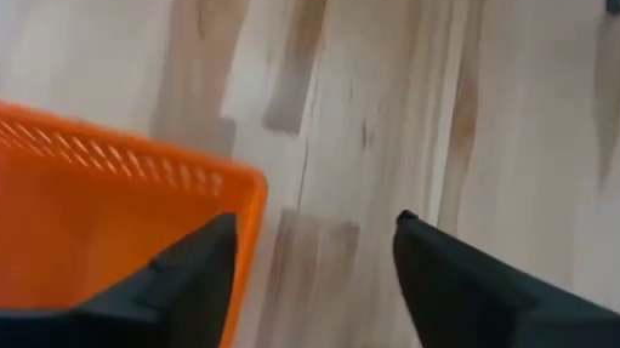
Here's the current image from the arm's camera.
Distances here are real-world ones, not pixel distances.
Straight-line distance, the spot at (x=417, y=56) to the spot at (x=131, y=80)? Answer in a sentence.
A string stretched from the spot at (x=417, y=56) to the spot at (x=131, y=80) would measure 168 millimeters.
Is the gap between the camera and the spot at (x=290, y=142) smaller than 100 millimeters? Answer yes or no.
no
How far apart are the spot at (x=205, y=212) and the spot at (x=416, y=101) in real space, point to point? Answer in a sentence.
Measured in 3D, the distance from the spot at (x=205, y=212) to the spot at (x=416, y=101) is 140 millimeters.
